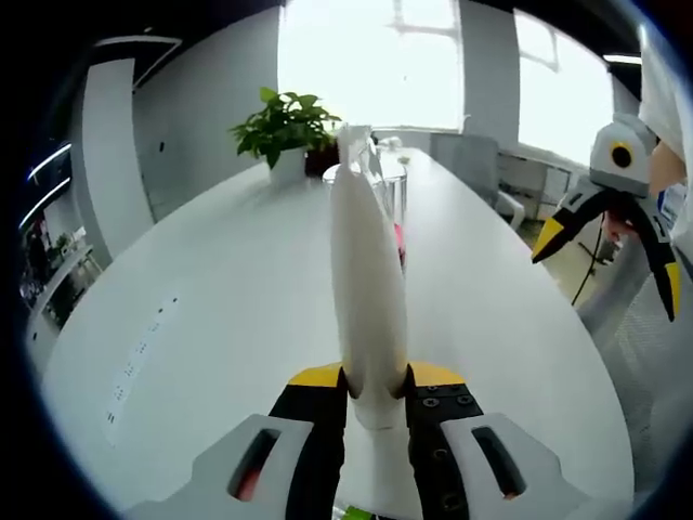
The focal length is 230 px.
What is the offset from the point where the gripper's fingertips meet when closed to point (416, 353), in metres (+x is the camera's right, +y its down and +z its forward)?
(0.048, 0.034, 0.084)

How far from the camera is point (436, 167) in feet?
3.02

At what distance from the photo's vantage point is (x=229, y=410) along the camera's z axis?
15.1cm

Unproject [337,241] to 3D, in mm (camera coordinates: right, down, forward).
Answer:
(-10, -8, 69)

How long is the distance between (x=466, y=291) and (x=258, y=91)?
2.34 meters

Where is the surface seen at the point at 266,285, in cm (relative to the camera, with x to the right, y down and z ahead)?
(-14.4, 2.7, 29.9)

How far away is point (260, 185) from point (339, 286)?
0.90m

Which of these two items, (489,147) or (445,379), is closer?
(445,379)

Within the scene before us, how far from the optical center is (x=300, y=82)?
4.993ft

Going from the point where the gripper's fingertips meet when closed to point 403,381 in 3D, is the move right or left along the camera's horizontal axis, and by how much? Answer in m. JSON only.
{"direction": "right", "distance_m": 0.018}

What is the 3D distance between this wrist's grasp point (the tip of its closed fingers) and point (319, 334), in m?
0.12

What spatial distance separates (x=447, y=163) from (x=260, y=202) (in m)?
1.07

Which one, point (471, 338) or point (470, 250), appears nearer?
point (471, 338)

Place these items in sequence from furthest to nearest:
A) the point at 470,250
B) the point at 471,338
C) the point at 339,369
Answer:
the point at 470,250
the point at 471,338
the point at 339,369

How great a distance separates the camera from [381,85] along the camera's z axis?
158.0cm

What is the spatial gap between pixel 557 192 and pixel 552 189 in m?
0.07

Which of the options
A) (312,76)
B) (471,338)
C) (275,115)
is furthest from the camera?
(312,76)

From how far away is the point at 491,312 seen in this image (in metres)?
0.24

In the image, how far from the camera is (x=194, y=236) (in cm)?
45.9

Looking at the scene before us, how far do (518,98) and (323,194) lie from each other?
224.8cm

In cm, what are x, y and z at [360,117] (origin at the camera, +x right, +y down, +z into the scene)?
(-8.5, -135.6, 177.1)

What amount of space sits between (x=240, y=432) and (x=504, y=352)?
0.24 meters

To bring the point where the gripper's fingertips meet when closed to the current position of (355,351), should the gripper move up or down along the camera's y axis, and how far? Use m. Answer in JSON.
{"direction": "up", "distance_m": 0.020}

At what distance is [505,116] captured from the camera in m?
1.54

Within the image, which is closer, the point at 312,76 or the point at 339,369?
the point at 339,369

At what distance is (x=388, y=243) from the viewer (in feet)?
0.22

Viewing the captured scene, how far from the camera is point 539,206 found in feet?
6.33
